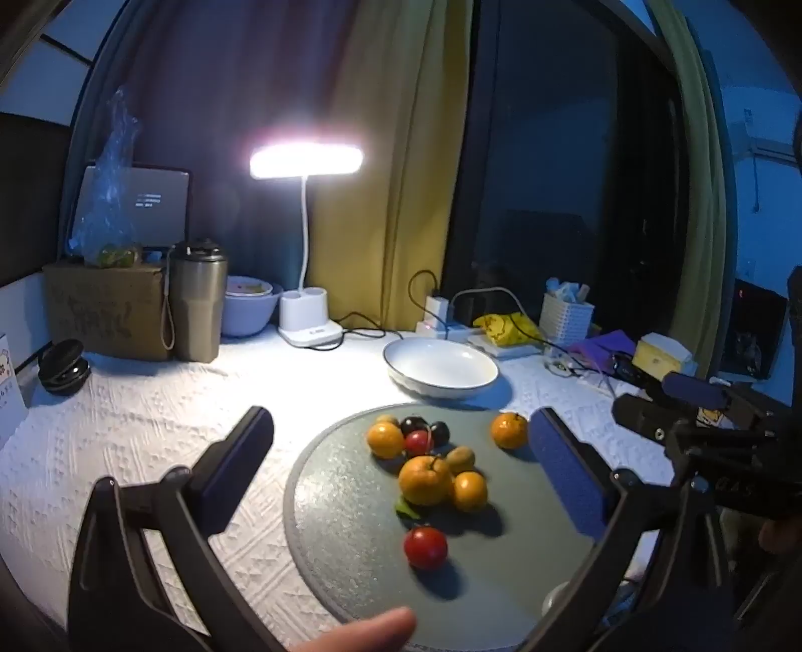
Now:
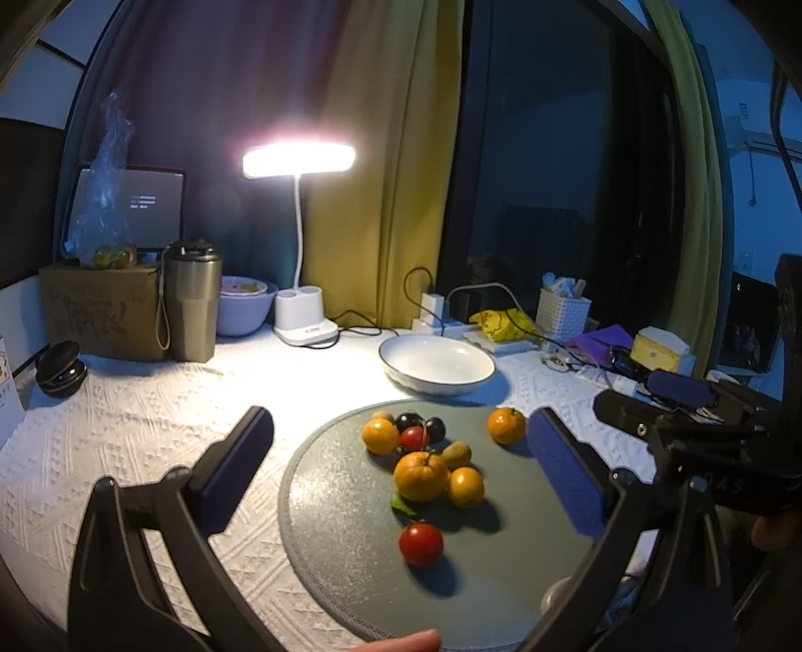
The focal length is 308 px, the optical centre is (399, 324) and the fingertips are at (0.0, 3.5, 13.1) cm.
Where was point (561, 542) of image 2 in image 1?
[562, 545]
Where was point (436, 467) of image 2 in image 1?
[441, 471]
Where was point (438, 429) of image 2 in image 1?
[442, 433]
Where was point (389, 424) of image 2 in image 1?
[394, 428]
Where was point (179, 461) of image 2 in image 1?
[182, 462]
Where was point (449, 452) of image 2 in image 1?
[453, 456]
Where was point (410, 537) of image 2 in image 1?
[415, 541]
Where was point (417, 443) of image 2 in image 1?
[422, 447]
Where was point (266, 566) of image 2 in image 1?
[272, 568]
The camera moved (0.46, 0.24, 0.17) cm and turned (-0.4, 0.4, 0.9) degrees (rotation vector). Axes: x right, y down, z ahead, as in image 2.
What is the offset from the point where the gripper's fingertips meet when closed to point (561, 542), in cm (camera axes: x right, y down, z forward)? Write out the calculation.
Match in image 1: (562, 545)
Lens distortion: too large to triangulate
Depth by eye ≈ 17.6 cm
Right of the camera ≈ 13.1 cm
Down from the camera ≈ 17.6 cm
From the fingertips = (right, down, depth) − fingertips = (13.1, 17.6, 17.6) − (0.0, 3.5, 13.1) = (13.1, 14.1, 4.5) cm
Between the fingers? no
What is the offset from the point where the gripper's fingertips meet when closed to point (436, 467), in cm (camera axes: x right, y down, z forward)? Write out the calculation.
Match in image 1: (441, 471)
Lens distortion: small
Without the rotation = (441, 471) rotated by (0.4, -0.4, -0.9) degrees = (441, 468)
Shift in x = 441 − 436 = 5 px, too small to triangulate
Depth by eye ≈ 22.0 cm
Right of the camera ≈ 2.9 cm
Down from the camera ≈ 11.1 cm
From the fingertips = (right, down, depth) − fingertips = (2.9, 11.1, 22.0) − (0.0, 3.5, 13.1) = (2.9, 7.6, 8.9) cm
Between the fingers? no
